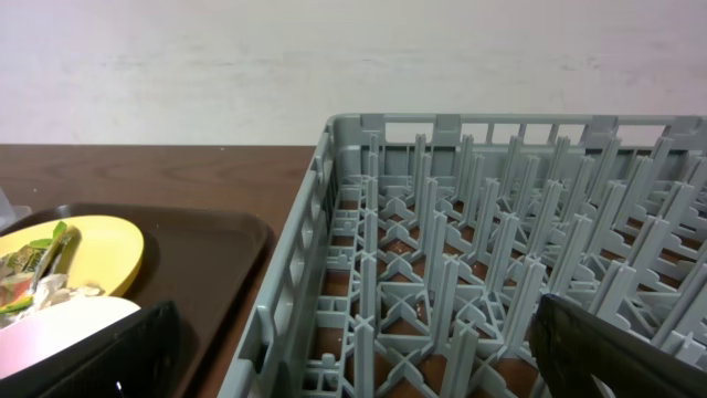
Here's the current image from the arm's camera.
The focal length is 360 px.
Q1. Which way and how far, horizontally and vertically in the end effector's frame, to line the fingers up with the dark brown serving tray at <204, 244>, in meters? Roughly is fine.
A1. It's 0.16 meters left and 0.14 meters down.

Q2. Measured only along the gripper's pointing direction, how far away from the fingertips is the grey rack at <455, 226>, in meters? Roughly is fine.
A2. About 0.27 meters, forward only.

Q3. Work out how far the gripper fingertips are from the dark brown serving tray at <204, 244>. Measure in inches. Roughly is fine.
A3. About 13 inches.

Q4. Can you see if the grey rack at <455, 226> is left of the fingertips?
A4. no

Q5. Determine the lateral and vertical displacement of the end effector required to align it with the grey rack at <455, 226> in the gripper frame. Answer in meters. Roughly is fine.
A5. Go 0.11 meters right and 0.12 meters down.

